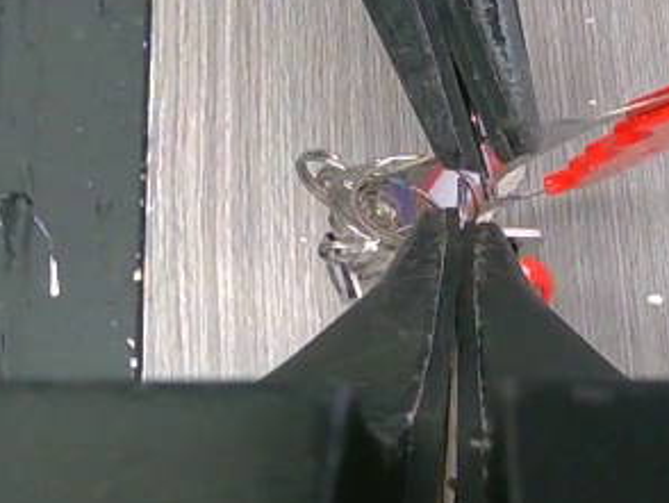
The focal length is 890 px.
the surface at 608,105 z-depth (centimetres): 33.7
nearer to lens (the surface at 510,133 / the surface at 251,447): surface at 251,447
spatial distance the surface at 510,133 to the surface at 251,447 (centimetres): 9.5
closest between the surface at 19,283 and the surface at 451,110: surface at 451,110
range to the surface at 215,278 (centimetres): 33.9
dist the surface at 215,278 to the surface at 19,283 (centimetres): 6.9
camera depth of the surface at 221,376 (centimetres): 33.6
